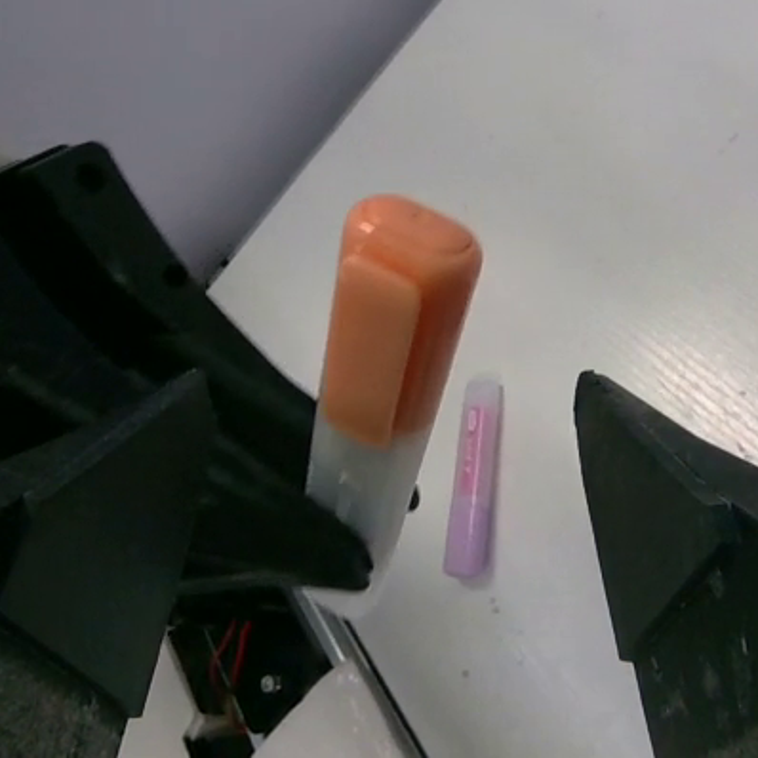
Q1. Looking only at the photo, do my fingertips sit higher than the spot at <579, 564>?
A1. yes

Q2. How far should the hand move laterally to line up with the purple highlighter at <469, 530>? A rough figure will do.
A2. right 0.03 metres

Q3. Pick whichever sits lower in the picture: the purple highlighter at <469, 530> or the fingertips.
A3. the purple highlighter at <469, 530>

